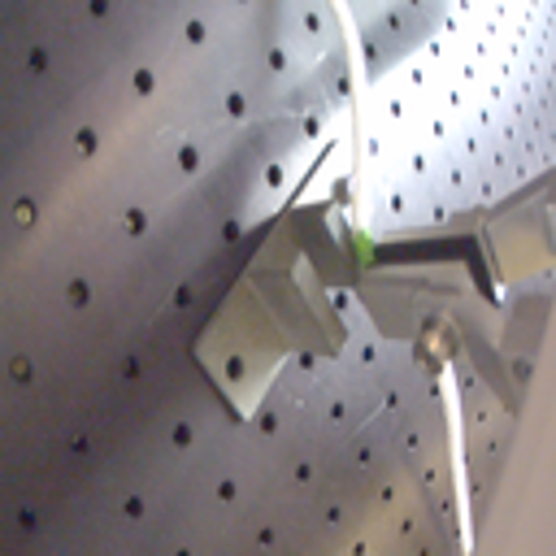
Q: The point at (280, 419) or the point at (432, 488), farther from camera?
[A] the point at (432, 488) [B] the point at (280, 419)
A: [A] the point at (432, 488)
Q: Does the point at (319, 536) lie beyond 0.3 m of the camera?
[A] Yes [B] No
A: [B] No
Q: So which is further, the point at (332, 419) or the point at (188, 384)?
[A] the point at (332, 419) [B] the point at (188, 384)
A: [A] the point at (332, 419)
